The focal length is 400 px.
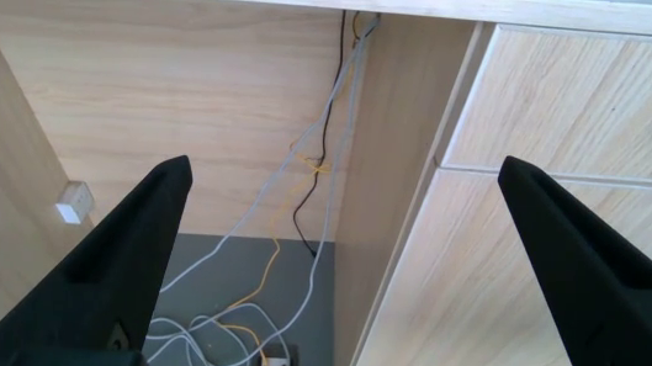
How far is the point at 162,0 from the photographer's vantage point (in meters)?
0.771

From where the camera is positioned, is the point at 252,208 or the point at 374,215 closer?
the point at 374,215

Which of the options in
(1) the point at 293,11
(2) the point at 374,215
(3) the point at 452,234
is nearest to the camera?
(3) the point at 452,234

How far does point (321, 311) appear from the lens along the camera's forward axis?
3.703 feet

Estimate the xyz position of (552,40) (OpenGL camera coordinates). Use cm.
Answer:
(14.1, 8.9, -26.2)

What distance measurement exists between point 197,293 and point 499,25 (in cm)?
107.3

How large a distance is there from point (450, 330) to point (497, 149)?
0.338 meters

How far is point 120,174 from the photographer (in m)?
1.096

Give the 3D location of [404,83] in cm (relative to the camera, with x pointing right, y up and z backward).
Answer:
(9.1, 11.4, -48.0)

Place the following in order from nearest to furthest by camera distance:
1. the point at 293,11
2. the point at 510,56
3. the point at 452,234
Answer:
the point at 510,56 → the point at 452,234 → the point at 293,11

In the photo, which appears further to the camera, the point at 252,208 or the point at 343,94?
the point at 252,208

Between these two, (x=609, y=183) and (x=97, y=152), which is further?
(x=97, y=152)

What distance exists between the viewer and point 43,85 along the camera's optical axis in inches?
35.74

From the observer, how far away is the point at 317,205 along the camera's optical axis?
45.19 inches

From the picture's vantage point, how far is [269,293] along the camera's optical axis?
1149 mm

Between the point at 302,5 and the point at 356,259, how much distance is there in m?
0.572

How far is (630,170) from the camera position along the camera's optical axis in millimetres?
345

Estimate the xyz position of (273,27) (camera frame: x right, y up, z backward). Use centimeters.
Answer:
(-10.1, 29.7, -79.6)

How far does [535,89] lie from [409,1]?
4.47 inches

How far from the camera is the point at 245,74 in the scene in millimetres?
870

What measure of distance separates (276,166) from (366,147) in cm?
37.4

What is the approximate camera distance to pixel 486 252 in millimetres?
434

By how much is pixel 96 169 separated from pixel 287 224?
1.753ft
